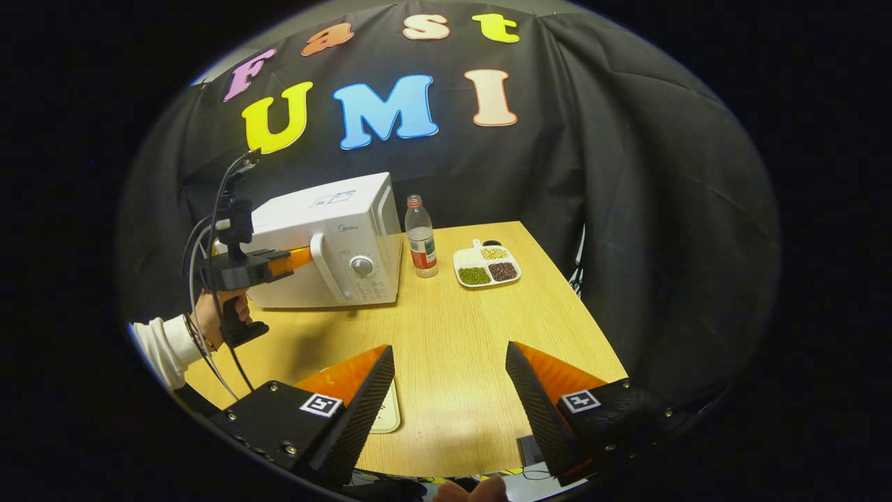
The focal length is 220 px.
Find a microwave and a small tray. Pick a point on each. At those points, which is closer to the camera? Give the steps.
Microwave: pixel (336, 218), depth ≈ 33.6 cm
Small tray: pixel (469, 259), depth ≈ 57.4 cm
Comparison: 33.6 < 57.4
Closer to the camera: microwave
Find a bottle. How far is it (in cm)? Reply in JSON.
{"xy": [419, 229], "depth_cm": 47.9}
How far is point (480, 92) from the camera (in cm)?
55.7
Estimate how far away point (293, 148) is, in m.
0.56
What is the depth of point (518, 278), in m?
0.51
